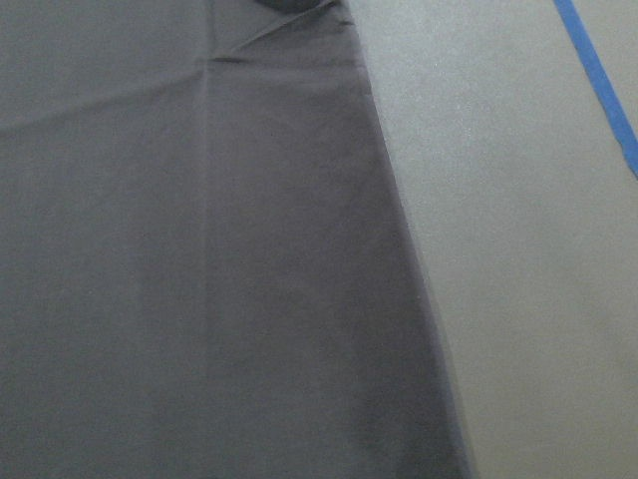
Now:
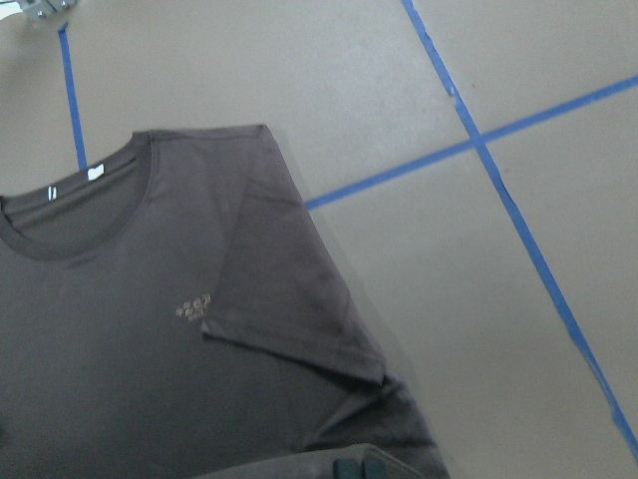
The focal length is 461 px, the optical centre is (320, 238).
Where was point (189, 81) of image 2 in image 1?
out of view
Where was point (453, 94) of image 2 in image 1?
out of view
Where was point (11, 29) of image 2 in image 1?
out of view
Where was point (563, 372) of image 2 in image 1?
[610, 211]
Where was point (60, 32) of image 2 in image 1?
out of view
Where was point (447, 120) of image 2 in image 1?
out of view
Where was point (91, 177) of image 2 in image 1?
out of view
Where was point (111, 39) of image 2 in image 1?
out of view
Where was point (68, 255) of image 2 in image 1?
out of view
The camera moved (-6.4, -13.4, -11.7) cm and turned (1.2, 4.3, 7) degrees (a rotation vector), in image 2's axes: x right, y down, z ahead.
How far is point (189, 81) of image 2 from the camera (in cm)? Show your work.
Same point in image 1: out of view, so can't triangulate
Depth by eye ~ 52.6 cm
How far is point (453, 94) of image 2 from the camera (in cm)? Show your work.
Same point in image 1: out of view, so can't triangulate
Depth by eye ~ 46.2 cm
